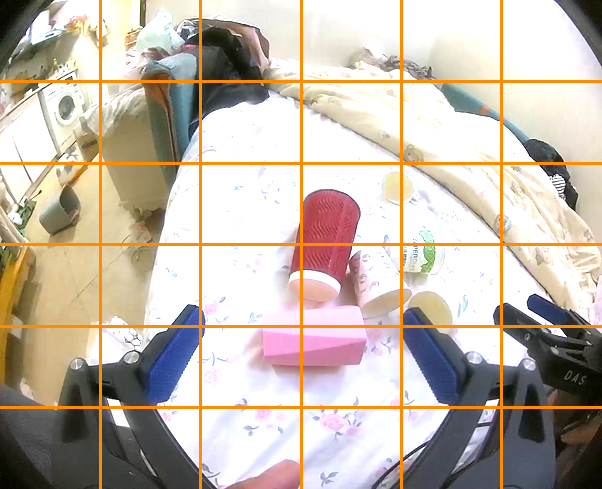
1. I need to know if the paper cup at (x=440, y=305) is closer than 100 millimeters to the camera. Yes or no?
No.
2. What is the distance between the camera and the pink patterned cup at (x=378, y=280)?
Approx. 245 millimeters.
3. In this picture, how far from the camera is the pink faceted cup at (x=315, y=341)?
Approx. 196 millimeters.
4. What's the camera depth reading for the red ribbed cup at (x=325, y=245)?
Approx. 260 millimeters.
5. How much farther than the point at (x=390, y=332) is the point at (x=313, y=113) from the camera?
Approx. 404 millimeters.
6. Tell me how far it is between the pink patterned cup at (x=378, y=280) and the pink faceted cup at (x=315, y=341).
Approx. 100 millimeters.
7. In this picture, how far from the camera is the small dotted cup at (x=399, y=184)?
Approx. 416 millimeters.
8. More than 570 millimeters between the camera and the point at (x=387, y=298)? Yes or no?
No.
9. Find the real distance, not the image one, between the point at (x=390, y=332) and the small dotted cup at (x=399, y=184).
Approx. 282 millimeters.
